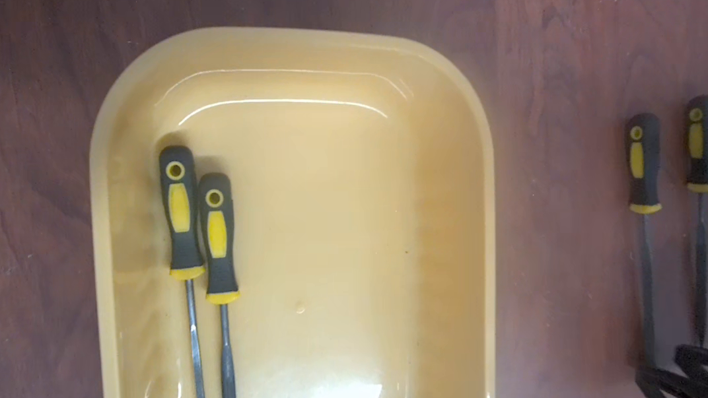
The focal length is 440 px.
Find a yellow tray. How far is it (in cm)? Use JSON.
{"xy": [341, 126], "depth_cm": 24.9}
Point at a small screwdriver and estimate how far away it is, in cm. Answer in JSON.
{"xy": [178, 181], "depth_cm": 21.5}
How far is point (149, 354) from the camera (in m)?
0.20
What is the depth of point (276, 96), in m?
0.24
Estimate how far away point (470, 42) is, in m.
0.27
